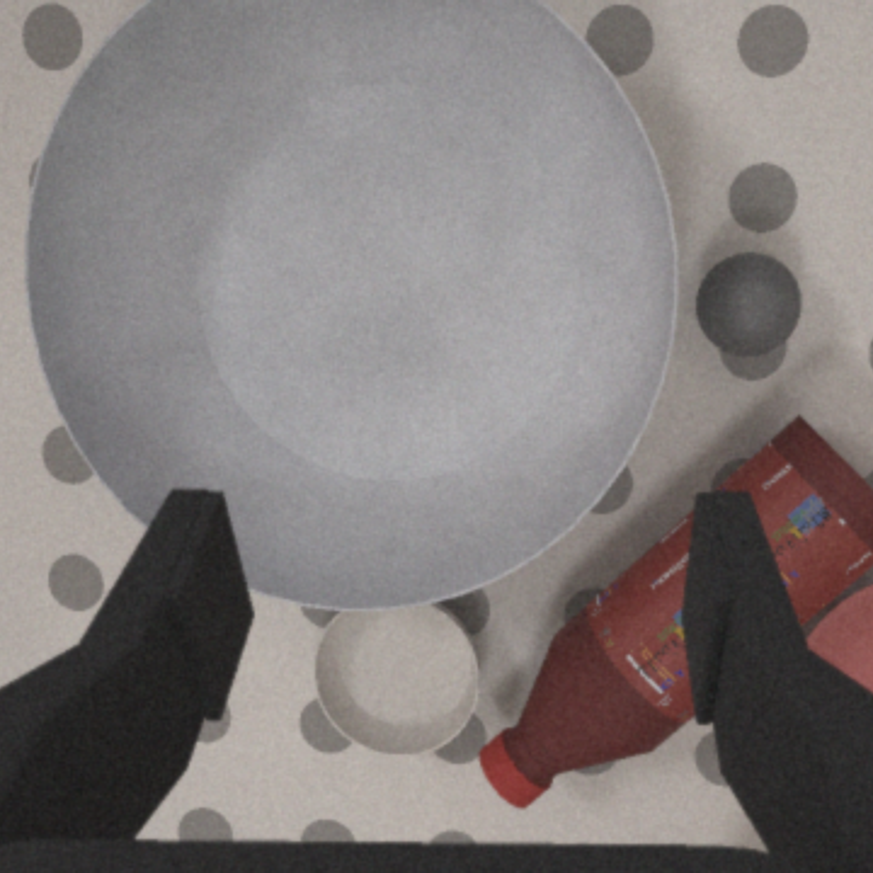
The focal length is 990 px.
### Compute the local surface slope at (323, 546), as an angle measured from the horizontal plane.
55°

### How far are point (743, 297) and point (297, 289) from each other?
7 in

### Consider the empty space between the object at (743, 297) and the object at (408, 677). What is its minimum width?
6 in

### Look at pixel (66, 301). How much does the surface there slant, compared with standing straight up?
15°

